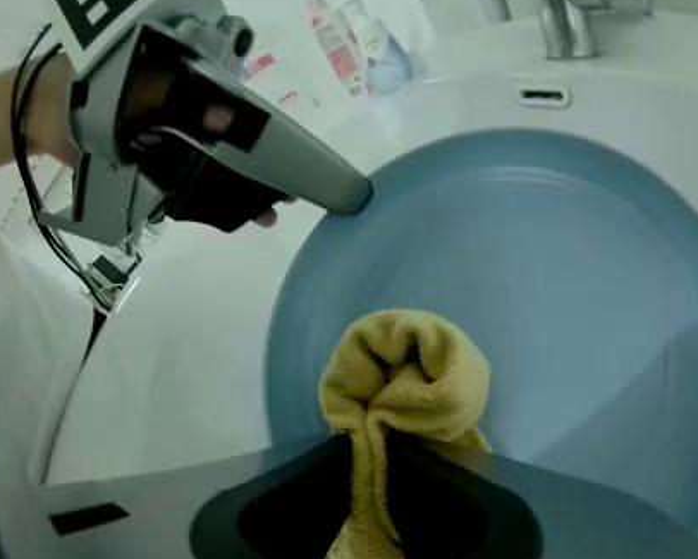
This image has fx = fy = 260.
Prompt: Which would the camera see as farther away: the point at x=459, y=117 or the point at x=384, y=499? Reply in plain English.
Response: Probably the point at x=459, y=117.

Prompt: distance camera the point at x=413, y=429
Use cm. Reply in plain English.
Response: It's roughly 9cm from the lens.

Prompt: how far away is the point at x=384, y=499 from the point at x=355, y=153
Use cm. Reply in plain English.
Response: Roughly 45cm in a straight line.

